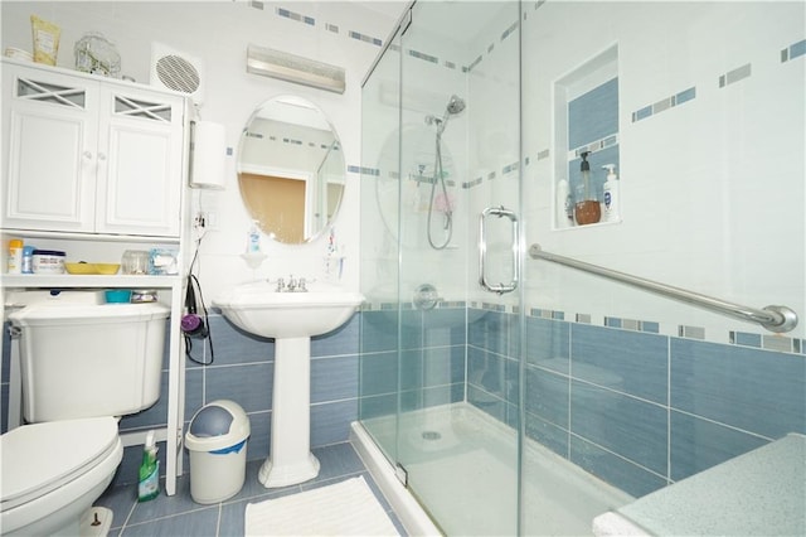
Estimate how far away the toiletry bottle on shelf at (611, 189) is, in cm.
132.4
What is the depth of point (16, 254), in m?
1.27
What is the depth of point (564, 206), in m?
1.36
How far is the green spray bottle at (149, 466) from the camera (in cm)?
143.9
